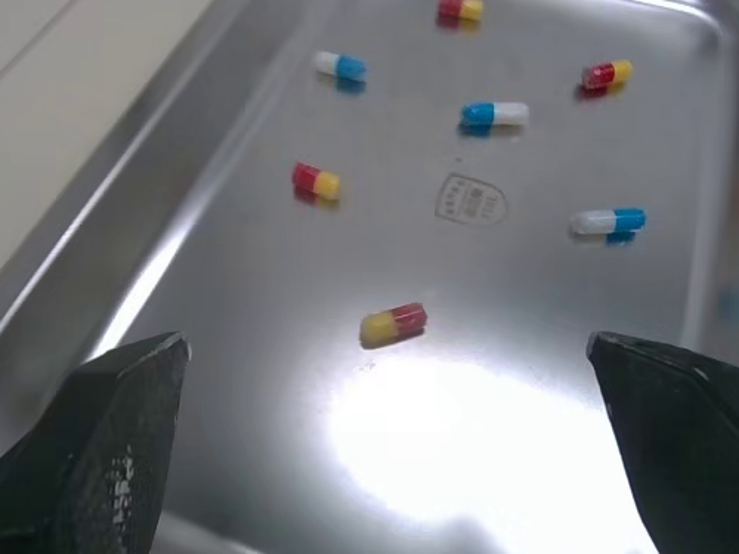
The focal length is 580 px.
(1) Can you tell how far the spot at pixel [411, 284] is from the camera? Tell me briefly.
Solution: Looking through the camera, the spot at pixel [411, 284] is about 184 millimeters away.
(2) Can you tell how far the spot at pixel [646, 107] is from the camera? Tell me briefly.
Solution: Looking through the camera, the spot at pixel [646, 107] is about 224 millimeters away.
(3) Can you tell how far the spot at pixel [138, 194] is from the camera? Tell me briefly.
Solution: Looking through the camera, the spot at pixel [138, 194] is about 188 millimeters away.
